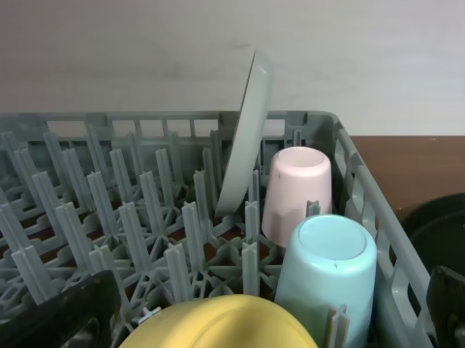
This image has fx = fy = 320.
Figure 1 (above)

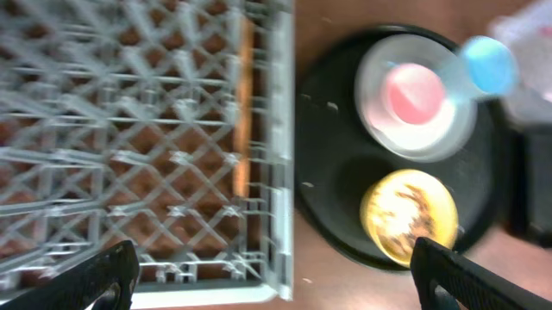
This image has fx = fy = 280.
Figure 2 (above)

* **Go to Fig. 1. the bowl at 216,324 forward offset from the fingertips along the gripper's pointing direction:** 2.8 cm
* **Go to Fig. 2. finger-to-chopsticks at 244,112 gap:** 28.0 cm
